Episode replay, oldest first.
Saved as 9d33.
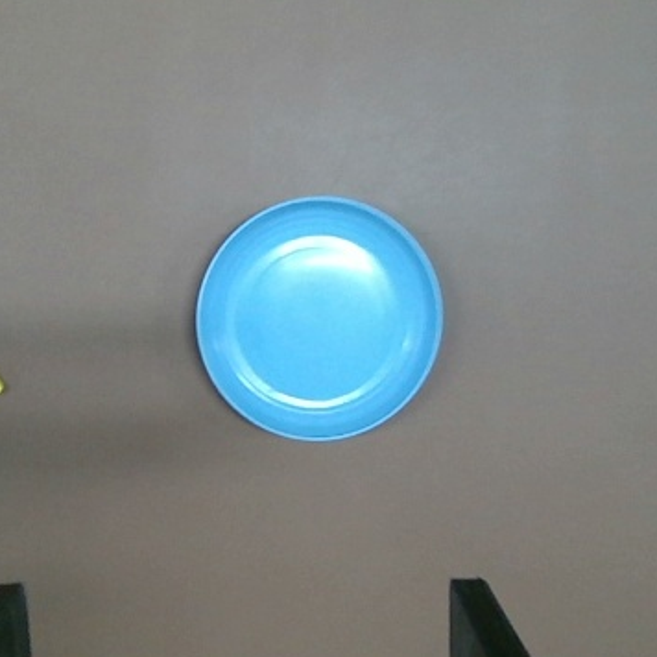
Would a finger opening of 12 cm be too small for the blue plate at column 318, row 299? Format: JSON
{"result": true}
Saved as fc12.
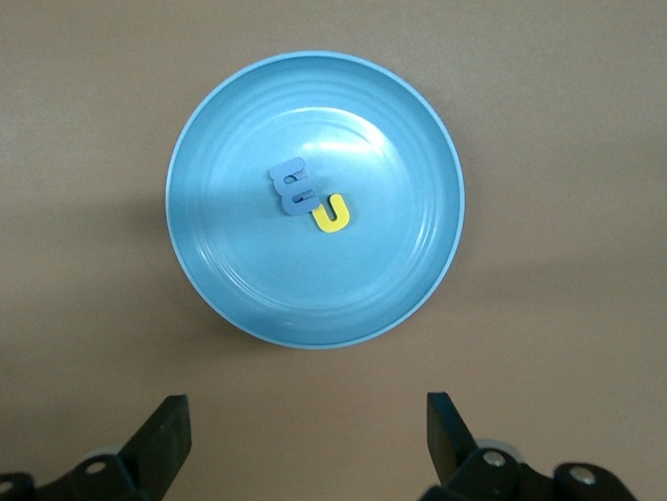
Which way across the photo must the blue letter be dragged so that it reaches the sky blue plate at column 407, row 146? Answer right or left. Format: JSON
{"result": "right"}
